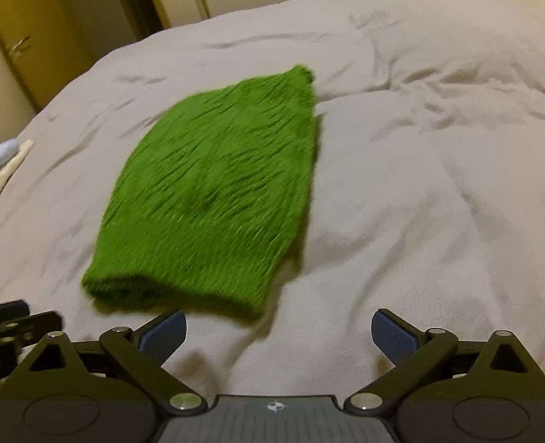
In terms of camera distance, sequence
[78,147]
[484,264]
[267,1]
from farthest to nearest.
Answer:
[267,1] → [78,147] → [484,264]

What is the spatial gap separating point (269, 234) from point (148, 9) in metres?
3.837

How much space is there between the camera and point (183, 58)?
24.83 inches

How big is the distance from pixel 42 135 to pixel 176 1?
5.461 ft

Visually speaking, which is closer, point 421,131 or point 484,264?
point 484,264

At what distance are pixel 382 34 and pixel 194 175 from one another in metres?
0.483

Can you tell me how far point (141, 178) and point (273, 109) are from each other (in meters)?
0.137

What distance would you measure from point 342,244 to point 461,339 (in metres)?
0.102

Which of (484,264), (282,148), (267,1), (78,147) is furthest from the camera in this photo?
(267,1)

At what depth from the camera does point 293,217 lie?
8.08 inches

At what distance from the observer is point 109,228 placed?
20.6 cm

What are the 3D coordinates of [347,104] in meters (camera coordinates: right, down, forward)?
(0.091, -0.146, 0.347)

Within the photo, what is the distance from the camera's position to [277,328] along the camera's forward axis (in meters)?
0.176

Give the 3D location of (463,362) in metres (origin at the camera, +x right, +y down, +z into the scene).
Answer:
(0.060, 0.043, 0.073)

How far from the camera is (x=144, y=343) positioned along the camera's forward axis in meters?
0.091

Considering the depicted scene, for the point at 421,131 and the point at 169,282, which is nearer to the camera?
the point at 169,282

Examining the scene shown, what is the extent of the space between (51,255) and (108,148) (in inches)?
7.91

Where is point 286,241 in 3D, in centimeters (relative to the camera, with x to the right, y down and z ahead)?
(0.9, 1.3, 19.6)

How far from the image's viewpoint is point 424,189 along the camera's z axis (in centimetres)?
22.1

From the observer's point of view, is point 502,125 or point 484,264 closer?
point 484,264

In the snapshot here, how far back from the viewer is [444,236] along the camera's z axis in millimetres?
190

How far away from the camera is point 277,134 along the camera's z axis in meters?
0.250

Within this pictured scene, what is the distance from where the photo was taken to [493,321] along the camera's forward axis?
140mm
